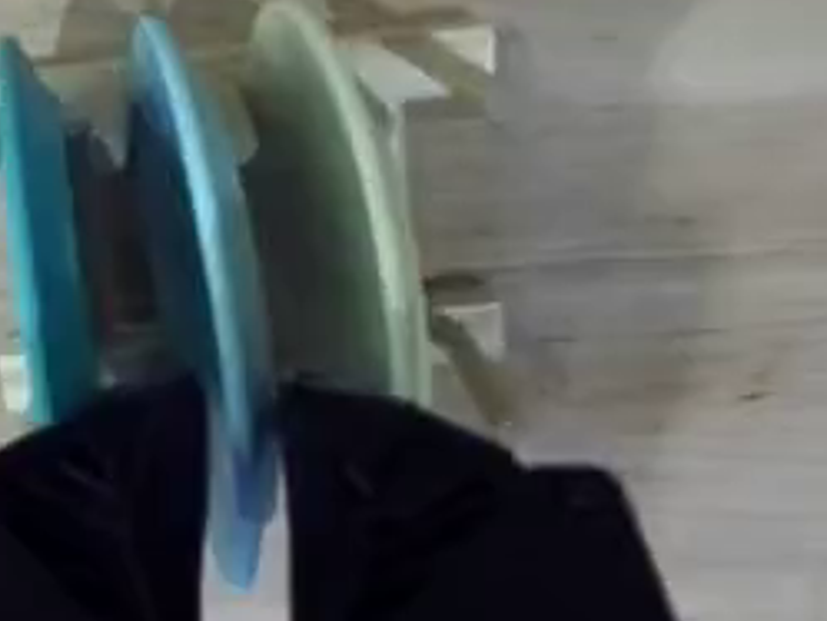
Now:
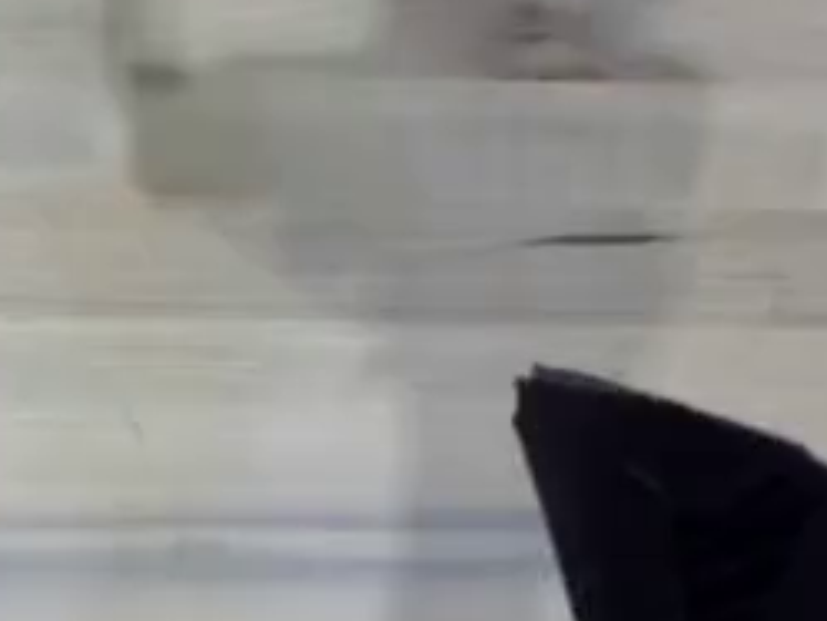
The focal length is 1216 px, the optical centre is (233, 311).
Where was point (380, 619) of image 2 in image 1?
out of view
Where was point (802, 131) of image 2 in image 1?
out of view
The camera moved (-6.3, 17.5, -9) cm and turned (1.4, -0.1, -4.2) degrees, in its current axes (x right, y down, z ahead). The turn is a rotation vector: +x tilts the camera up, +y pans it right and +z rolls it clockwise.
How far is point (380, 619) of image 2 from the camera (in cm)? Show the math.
In image 1: out of view, so can't triangulate
Estimated depth ≈ 49.7 cm
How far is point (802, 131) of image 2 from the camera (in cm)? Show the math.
In image 1: out of view, so can't triangulate
Estimated depth ≈ 43.8 cm
